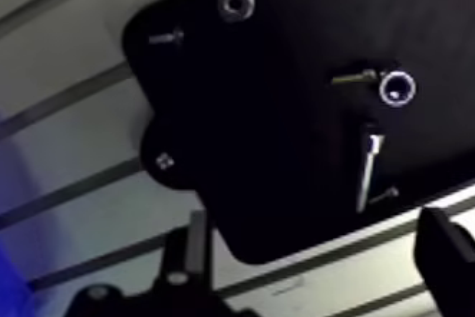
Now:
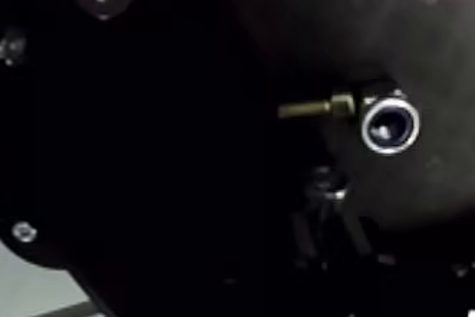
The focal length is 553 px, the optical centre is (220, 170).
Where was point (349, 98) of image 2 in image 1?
[372, 72]
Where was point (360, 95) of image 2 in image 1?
[378, 70]
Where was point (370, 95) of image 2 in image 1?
[384, 70]
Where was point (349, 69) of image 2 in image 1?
[371, 56]
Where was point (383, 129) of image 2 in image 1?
[394, 93]
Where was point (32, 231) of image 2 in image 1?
[169, 160]
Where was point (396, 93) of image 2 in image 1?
[400, 68]
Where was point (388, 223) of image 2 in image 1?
[400, 159]
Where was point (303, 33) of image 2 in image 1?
[346, 34]
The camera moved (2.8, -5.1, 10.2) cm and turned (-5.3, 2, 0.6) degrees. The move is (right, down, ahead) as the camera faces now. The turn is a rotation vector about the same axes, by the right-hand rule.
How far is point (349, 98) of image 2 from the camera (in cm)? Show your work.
In image 1: (372, 72)
Lens distortion: too large to triangulate
Depth by eye ≈ 15.1 cm
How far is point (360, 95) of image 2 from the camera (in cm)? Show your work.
In image 1: (378, 70)
Lens distortion: too large to triangulate
Depth by eye ≈ 15.3 cm
